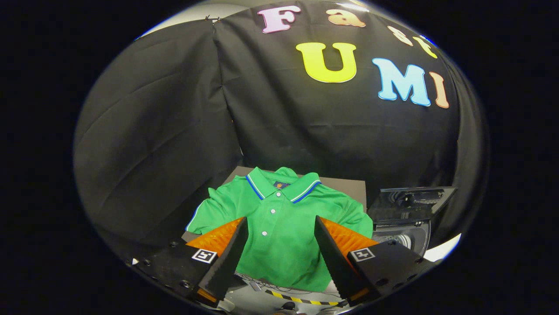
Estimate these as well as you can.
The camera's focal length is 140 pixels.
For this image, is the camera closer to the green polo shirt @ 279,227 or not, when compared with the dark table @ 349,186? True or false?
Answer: true
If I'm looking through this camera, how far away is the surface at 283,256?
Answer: The depth at the surface at 283,256 is 166 millimeters.
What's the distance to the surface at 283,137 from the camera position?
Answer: The estimated depth of the surface at 283,137 from the camera is 860 millimeters.
